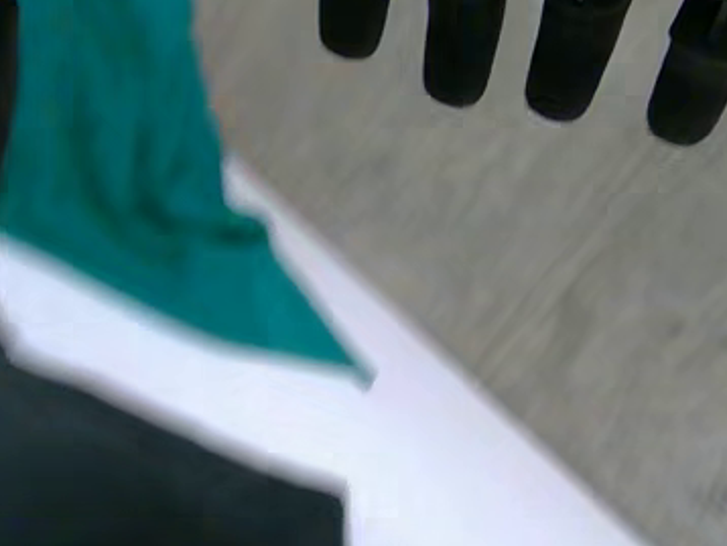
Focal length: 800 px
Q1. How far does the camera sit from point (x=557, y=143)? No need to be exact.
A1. 70 centimetres

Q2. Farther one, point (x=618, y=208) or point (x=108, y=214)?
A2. Point (x=618, y=208)

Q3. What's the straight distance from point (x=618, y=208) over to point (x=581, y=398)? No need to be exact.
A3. 16 centimetres

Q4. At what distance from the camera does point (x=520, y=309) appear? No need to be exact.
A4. 72 centimetres

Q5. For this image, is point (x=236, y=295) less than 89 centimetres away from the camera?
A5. Yes

